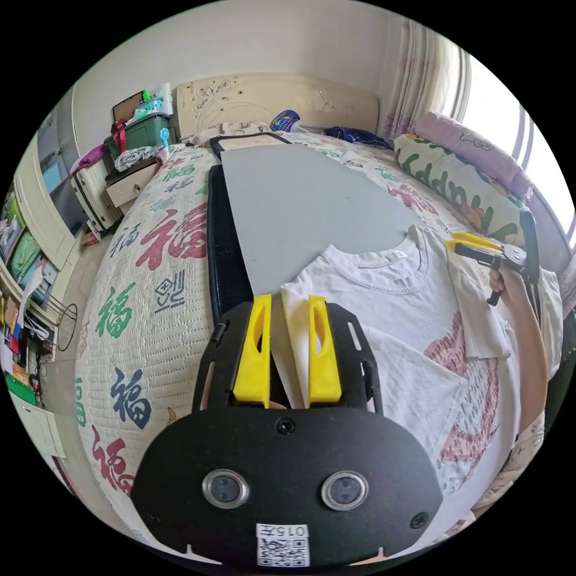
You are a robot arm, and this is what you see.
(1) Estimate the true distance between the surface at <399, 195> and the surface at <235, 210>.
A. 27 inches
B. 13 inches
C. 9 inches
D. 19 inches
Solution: A
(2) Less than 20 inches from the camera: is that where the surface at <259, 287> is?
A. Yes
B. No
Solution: A
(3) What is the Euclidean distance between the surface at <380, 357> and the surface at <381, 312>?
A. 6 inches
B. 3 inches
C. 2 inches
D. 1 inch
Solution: B
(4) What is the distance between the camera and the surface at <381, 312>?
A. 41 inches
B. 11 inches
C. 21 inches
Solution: B
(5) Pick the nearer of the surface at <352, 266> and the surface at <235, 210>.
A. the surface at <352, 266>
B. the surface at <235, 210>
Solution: A
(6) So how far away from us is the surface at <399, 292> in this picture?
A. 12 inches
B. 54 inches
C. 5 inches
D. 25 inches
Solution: A
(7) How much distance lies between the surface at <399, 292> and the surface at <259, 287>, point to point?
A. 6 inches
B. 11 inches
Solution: B
